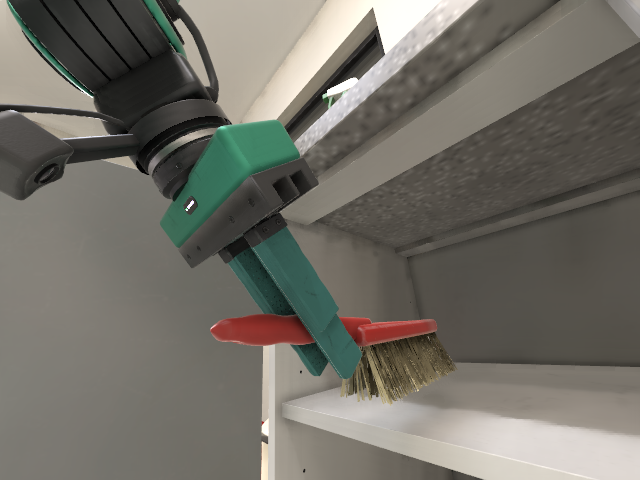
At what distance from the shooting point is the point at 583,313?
49.0 centimetres

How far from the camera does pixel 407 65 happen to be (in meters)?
0.24

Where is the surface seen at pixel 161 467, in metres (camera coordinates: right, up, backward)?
(-0.171, -0.245, -0.259)

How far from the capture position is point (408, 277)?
76.3 centimetres

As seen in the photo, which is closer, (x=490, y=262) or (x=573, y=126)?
(x=573, y=126)

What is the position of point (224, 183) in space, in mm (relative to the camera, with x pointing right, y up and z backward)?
(-51, 30, -130)

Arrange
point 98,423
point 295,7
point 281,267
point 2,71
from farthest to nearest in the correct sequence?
1. point 2,71
2. point 295,7
3. point 98,423
4. point 281,267

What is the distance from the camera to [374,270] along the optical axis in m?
0.64

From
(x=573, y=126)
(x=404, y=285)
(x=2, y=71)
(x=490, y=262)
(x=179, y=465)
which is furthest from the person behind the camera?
(x=2, y=71)

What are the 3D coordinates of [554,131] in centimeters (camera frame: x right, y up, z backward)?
(32.4, 15.0, -33.3)

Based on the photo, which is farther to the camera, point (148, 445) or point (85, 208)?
point (85, 208)

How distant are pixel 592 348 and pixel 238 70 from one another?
2.56 metres

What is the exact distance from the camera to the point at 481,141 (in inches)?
13.44

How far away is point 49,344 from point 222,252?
22.4 centimetres

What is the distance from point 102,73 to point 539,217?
77.0cm

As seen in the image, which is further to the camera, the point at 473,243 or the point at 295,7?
the point at 295,7

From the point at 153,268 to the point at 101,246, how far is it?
6.0 centimetres

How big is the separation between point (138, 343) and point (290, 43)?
2.28m

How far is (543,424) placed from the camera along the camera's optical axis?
222 millimetres

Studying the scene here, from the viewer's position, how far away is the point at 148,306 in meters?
0.30

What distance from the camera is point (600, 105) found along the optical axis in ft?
0.97

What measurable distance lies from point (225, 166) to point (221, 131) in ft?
0.05

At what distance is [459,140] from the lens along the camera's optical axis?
311 mm
